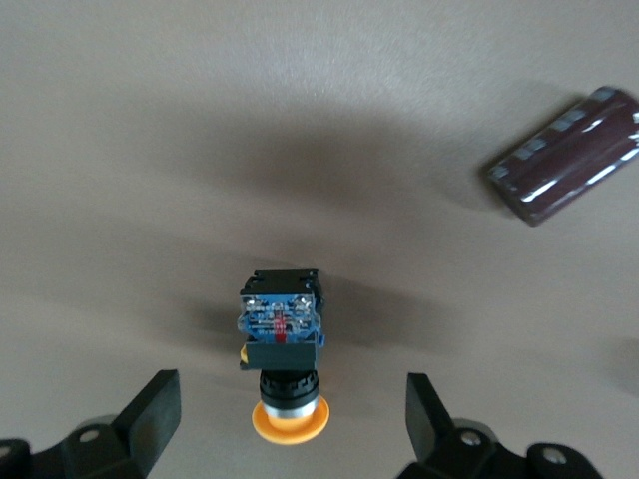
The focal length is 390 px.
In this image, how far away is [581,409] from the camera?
0.208 metres

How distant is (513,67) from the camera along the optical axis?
0.158 m

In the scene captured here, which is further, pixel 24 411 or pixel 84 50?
pixel 24 411

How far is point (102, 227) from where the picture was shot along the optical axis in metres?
0.193

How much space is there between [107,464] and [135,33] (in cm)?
16.2

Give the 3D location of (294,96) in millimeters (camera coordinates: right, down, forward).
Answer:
(-12, -63, 168)

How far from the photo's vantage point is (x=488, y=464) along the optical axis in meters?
0.097

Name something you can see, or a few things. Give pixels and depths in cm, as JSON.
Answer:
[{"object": "yellow button", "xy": [282, 350], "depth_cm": 17.5}, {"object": "dark brown glossy block", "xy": [567, 154], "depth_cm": 14.5}]

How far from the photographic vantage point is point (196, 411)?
227 millimetres

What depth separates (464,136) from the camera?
16.8 cm

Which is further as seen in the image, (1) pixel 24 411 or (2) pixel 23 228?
(1) pixel 24 411

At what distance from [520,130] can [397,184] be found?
57 mm

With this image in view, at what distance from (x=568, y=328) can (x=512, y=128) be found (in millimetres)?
106

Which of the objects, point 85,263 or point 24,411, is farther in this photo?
point 24,411

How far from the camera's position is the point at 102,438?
0.344 ft

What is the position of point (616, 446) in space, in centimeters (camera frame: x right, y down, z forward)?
(16.4, 11.5, 21.4)

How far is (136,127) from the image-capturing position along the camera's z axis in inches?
6.94

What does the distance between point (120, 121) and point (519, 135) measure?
0.586 feet
